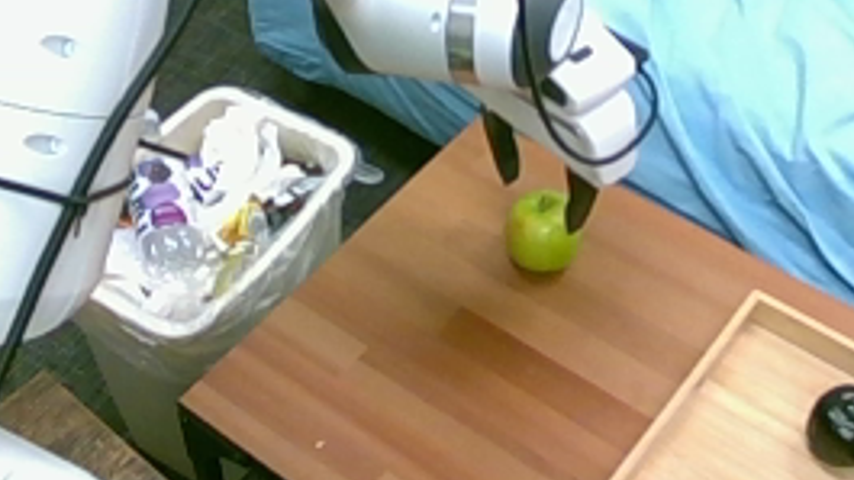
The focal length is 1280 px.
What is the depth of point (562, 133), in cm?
100.5
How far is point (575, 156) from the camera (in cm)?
100.6
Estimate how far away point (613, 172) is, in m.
0.988
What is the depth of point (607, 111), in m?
0.961
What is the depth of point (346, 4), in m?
0.855
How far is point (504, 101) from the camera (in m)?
1.060
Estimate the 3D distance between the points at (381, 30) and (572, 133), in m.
0.202
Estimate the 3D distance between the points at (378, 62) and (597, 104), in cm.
18.0
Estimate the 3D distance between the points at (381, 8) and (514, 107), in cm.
22.1
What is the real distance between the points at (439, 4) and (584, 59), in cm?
15.3
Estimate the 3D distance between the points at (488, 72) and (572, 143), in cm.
16.2
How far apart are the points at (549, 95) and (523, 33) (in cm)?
12.9
